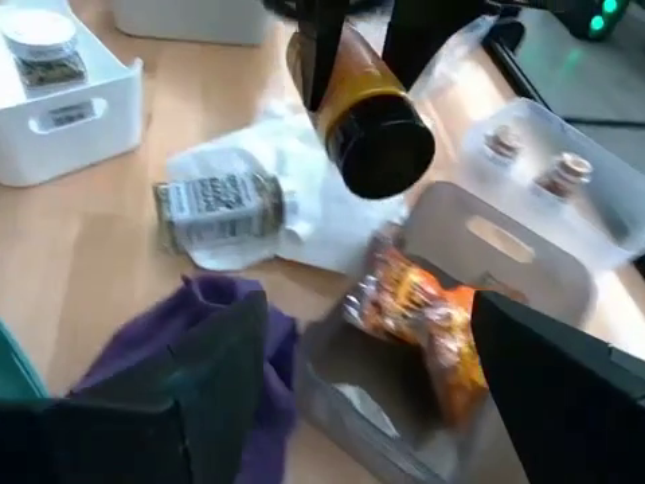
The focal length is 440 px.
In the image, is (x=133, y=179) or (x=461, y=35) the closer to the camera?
(x=133, y=179)

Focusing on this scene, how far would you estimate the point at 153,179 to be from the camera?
0.39 meters

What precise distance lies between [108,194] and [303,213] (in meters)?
0.17

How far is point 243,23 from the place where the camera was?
1.743 feet

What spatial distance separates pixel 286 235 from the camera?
0.35 meters

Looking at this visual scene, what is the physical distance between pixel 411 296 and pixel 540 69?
3.07 metres

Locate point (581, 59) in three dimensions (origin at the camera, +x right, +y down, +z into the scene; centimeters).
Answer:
(182.2, -128.1, 302.9)

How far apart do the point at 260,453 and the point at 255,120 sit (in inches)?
13.24

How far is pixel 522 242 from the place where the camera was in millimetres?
338

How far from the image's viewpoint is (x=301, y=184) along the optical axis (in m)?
0.38

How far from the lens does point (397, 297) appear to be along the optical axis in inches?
11.98

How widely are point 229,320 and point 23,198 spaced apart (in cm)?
35.0

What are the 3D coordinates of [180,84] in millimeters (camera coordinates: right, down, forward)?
(-156, -174, 480)

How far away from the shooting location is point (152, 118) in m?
0.44

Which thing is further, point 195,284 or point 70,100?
point 70,100

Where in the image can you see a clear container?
(571, 188)

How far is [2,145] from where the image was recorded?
0.32 m

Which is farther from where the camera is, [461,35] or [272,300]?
[461,35]
